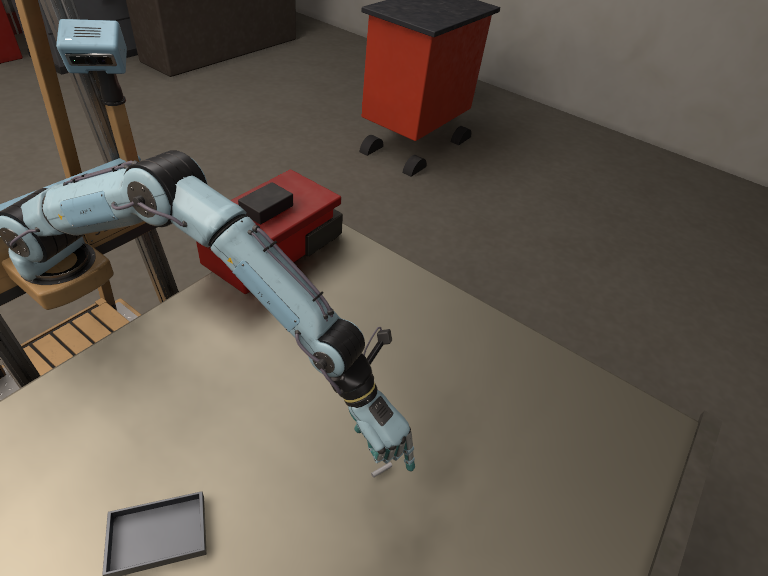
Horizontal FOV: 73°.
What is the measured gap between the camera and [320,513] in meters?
0.946

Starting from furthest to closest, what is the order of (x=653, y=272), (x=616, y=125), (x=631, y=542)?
(x=616, y=125) → (x=653, y=272) → (x=631, y=542)

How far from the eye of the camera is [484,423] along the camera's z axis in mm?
1120

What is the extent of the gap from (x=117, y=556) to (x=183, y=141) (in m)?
2.990

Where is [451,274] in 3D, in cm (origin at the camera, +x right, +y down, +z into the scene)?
(35.0, -7.0, 268.0)

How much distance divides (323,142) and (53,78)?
2.308 metres

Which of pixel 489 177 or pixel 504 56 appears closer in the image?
pixel 489 177

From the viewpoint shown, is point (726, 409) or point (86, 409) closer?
point (86, 409)

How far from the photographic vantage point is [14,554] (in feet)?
2.785

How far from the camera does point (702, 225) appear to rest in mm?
3260

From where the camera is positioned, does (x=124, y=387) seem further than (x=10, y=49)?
No

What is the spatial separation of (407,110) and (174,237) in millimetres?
1539

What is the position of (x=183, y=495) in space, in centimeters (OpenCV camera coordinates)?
(-35.8, 37.1, 92.3)

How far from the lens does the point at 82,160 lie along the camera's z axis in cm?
308.7

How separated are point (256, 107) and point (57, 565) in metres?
3.480

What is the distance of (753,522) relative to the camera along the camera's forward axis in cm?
186.7

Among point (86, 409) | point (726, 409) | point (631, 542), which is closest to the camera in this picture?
point (631, 542)

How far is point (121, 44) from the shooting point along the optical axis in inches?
41.69

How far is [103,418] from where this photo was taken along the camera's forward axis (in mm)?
1038

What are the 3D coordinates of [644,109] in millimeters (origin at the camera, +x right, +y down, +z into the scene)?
(1985, -1360, 3935)

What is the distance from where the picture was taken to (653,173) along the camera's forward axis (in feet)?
12.103

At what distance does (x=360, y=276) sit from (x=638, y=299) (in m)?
1.883

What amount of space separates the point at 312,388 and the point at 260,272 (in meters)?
0.427
